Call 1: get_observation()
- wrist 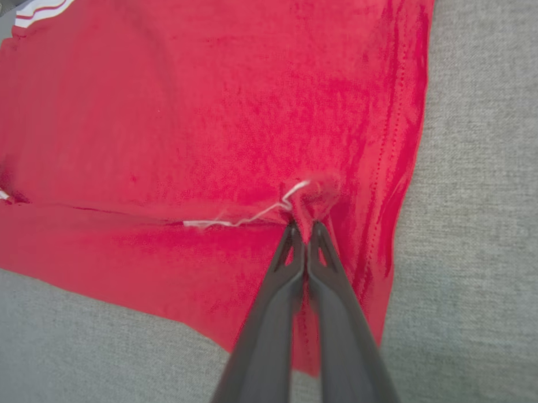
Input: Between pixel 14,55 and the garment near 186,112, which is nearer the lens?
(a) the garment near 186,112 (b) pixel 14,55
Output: (a) the garment near 186,112
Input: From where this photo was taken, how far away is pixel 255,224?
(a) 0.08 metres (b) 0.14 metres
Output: (b) 0.14 metres
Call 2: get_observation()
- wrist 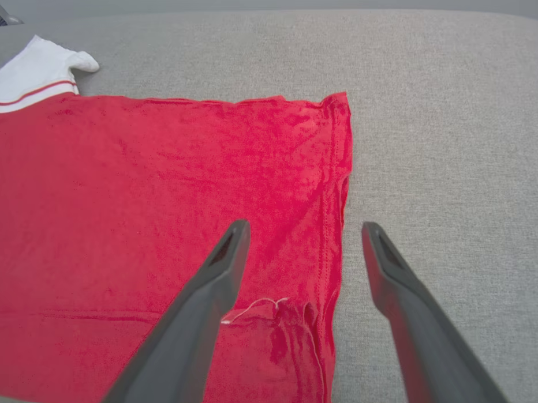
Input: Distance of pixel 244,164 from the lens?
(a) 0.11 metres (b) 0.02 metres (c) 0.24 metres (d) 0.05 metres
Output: (c) 0.24 metres
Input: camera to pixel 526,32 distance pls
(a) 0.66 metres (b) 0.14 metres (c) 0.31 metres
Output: (c) 0.31 metres
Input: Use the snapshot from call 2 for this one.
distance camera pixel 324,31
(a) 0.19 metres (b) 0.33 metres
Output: (b) 0.33 metres
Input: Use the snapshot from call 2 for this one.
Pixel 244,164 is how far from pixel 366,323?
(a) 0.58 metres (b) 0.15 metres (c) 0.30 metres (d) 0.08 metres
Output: (b) 0.15 metres
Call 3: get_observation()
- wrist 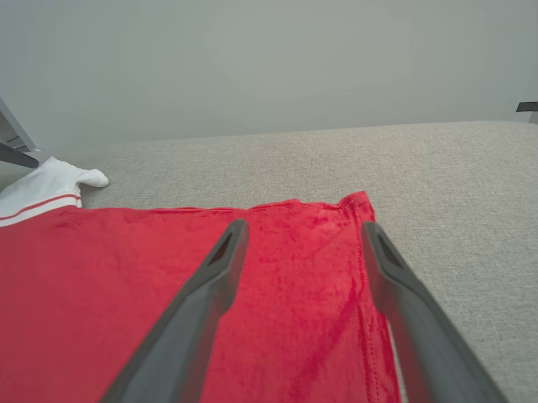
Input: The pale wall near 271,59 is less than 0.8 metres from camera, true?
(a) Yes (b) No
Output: (a) Yes
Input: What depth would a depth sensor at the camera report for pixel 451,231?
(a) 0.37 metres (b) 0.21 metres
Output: (b) 0.21 metres
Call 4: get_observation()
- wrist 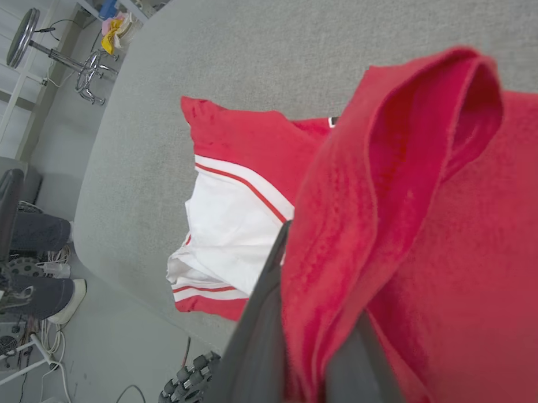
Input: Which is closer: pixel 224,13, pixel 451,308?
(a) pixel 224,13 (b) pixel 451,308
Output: (b) pixel 451,308
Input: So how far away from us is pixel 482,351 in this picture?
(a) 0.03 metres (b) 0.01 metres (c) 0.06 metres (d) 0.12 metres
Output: (d) 0.12 metres
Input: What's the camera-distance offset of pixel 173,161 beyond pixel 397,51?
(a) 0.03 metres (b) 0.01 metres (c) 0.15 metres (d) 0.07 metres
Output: (c) 0.15 metres
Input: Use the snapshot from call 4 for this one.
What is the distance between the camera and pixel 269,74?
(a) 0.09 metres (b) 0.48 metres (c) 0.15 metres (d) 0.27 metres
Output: (d) 0.27 metres
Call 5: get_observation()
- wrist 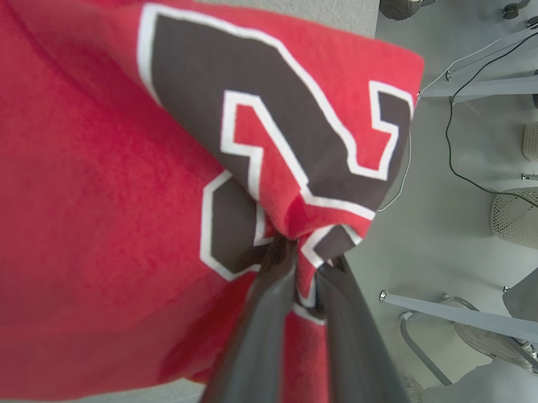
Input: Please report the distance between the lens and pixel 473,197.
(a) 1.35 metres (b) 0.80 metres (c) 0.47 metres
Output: (a) 1.35 metres
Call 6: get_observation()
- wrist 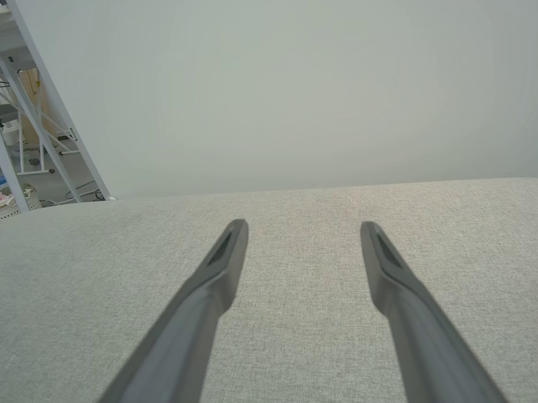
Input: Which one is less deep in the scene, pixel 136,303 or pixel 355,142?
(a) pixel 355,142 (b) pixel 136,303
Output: (b) pixel 136,303
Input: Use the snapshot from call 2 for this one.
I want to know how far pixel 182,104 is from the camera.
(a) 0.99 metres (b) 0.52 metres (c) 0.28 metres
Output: (c) 0.28 metres
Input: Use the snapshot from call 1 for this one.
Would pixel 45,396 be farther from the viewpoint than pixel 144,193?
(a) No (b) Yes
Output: (b) Yes
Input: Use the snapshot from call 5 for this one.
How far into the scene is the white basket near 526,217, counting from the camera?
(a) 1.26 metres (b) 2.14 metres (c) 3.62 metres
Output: (a) 1.26 metres
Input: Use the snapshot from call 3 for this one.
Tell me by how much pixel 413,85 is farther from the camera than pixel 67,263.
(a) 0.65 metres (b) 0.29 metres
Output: (b) 0.29 metres
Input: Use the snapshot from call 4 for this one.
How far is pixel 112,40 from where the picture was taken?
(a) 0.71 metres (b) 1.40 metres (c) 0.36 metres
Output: (b) 1.40 metres
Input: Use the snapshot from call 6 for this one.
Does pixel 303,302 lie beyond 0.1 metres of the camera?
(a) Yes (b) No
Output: (a) Yes
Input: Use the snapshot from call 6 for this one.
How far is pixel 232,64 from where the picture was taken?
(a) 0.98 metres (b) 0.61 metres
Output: (b) 0.61 metres
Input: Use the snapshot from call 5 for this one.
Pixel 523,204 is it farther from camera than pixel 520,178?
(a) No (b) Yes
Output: (a) No
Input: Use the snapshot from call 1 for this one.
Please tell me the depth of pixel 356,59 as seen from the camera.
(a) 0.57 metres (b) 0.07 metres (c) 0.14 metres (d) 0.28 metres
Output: (c) 0.14 metres
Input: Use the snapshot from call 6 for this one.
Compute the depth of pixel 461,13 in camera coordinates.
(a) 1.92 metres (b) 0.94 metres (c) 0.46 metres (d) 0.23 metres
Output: (c) 0.46 metres
